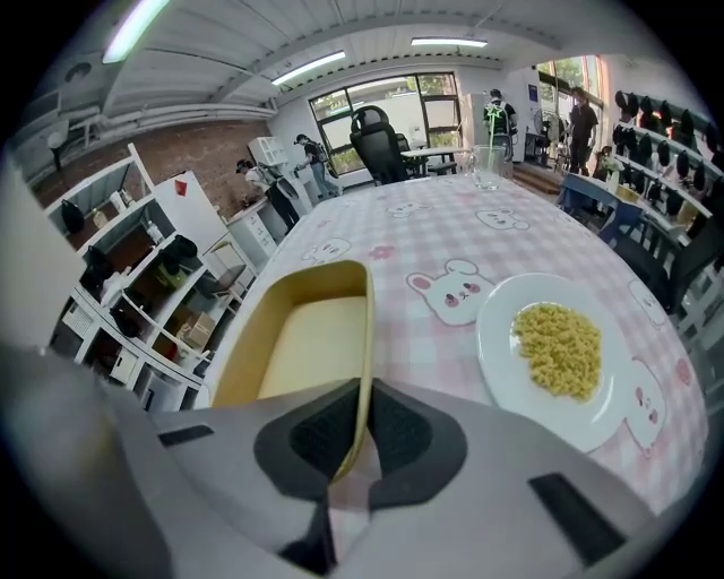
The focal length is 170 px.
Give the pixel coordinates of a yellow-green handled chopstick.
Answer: not visible
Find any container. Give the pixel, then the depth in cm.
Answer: <301, 346>, 15 cm
